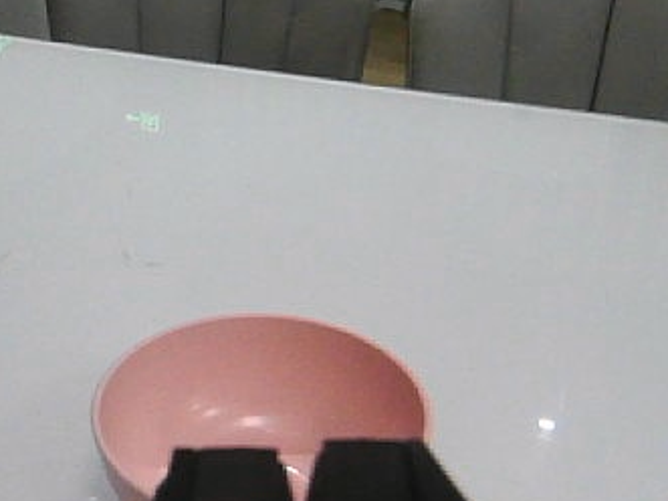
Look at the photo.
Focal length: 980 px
In this image, the depth of point x=19, y=126 is roughly 31.7 inches.
Looking at point x=662, y=415 and point x=158, y=140, the one further back is point x=158, y=140.
The z-distance from the camera to point x=190, y=49 is 53.7 inches.
Measured from the camera, point x=501, y=398 is 19.8 inches away.
